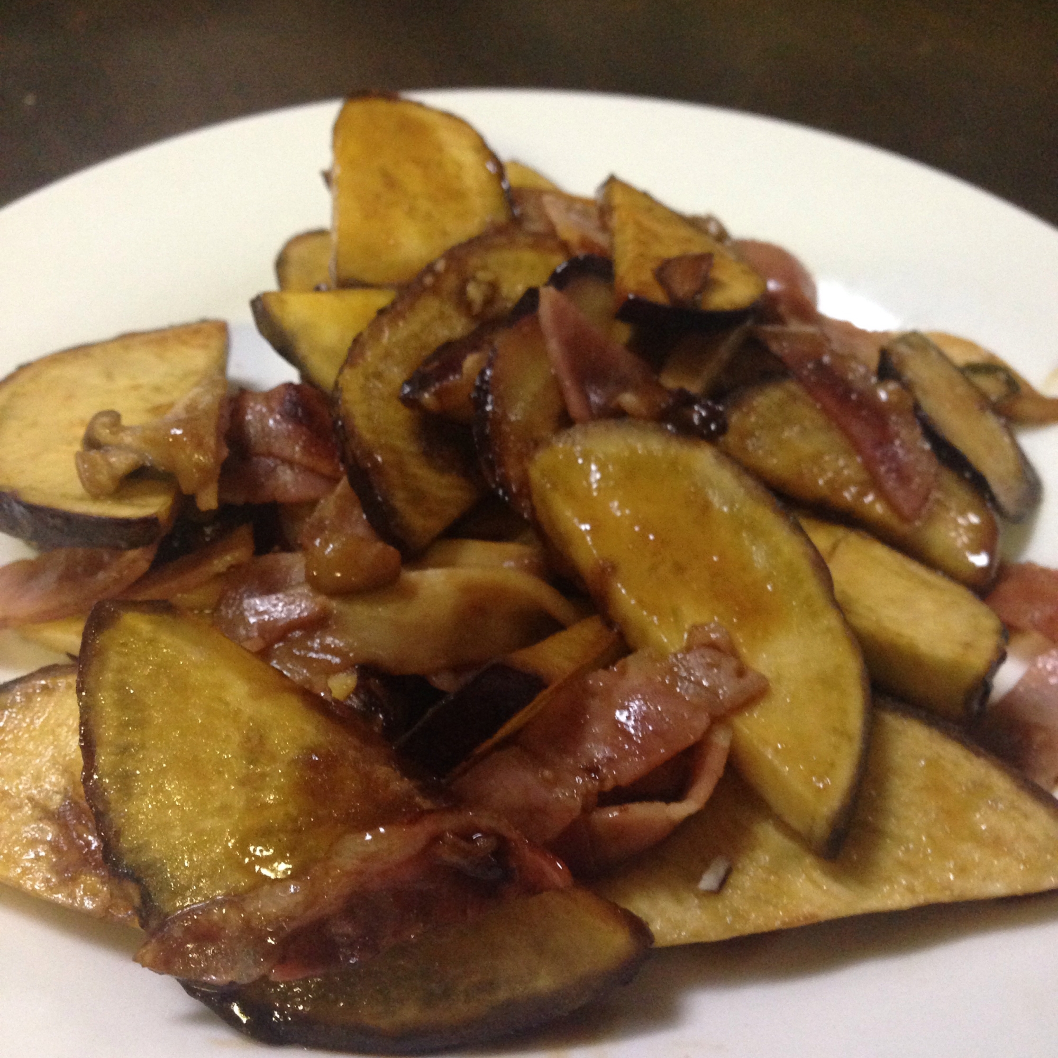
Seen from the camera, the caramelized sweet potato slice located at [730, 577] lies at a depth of 16.6 cm.
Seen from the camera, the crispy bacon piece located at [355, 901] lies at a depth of 14.3 cm.
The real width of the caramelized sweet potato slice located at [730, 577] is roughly 2.6 cm.
